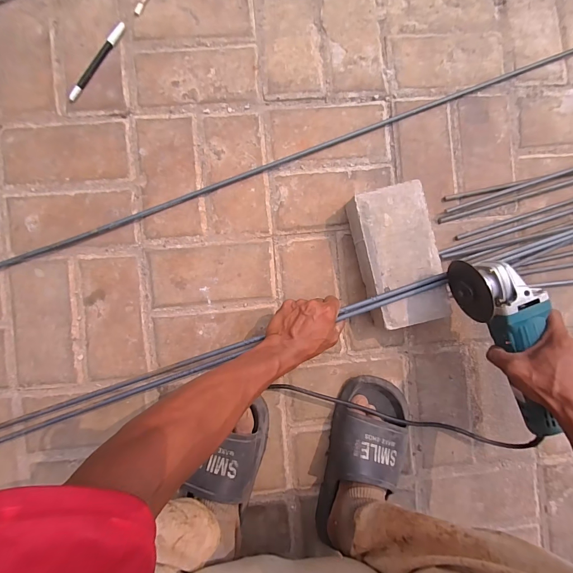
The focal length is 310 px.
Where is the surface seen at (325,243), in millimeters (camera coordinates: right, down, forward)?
(65, -71, 516)

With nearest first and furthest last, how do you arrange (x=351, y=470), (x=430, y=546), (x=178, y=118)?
(x=430, y=546), (x=351, y=470), (x=178, y=118)

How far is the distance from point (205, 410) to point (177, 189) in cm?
36.0

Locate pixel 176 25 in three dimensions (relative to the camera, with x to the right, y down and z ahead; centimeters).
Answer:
(-17.9, -42.4, 50.7)

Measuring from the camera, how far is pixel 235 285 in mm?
505

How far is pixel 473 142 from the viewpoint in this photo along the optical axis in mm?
526

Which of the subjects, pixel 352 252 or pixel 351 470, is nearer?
pixel 351 470

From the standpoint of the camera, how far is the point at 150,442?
0.765 ft

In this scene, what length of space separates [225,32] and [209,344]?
50.9cm

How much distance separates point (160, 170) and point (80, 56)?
0.22m

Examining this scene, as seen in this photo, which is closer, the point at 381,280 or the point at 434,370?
the point at 381,280

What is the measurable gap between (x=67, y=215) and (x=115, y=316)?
0.18 metres

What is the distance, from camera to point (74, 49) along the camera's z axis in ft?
1.63

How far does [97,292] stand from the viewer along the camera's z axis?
0.50 meters

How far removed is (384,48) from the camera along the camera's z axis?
0.52 m

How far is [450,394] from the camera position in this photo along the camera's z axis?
521 mm

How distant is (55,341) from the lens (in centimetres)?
49.1

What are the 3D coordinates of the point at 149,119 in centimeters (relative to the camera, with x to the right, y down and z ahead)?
(-22.0, -26.9, 50.2)

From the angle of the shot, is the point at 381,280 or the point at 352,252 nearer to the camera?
the point at 381,280

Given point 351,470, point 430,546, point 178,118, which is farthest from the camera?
point 178,118

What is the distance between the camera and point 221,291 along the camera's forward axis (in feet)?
1.65

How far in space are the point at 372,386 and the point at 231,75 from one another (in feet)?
1.80

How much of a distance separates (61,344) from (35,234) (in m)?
0.18
